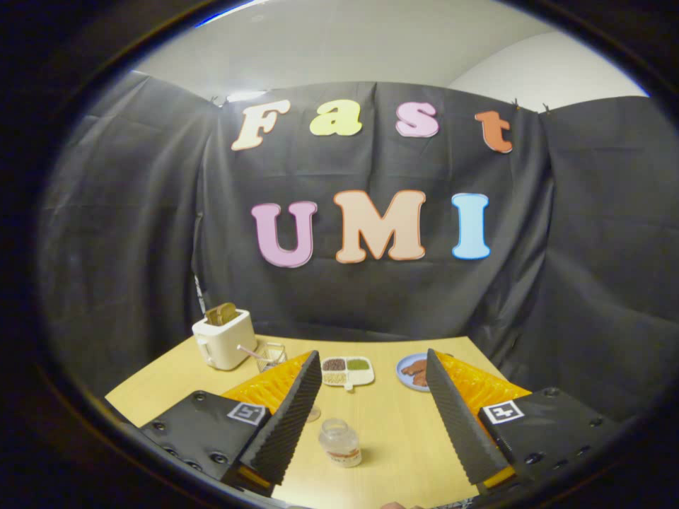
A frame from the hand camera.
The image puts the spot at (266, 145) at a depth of 0.961 metres.
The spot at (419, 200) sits 0.848 metres from the camera.
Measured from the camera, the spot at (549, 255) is 0.666 metres away.
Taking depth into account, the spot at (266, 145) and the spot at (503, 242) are 1.169 metres apart.
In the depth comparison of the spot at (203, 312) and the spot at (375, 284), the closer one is the spot at (375, 284).
